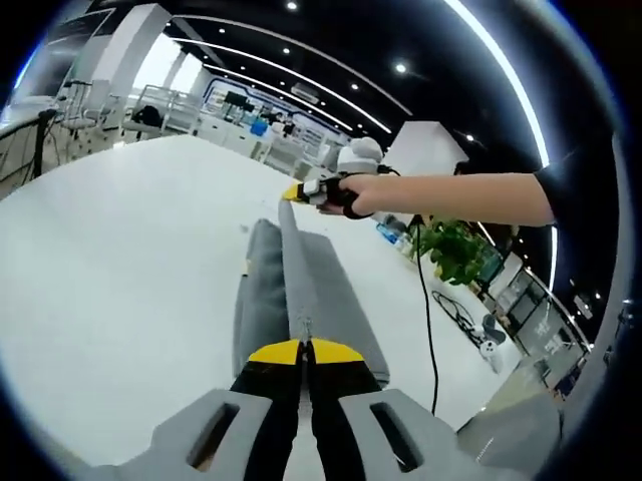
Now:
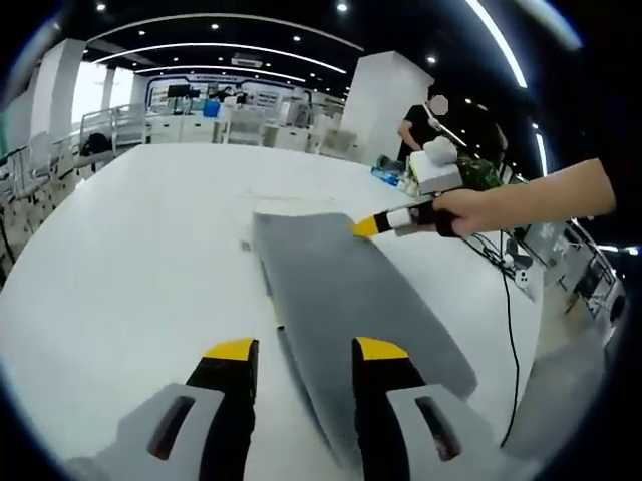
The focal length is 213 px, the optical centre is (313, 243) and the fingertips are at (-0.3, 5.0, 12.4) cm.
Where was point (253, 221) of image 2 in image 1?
[257, 228]
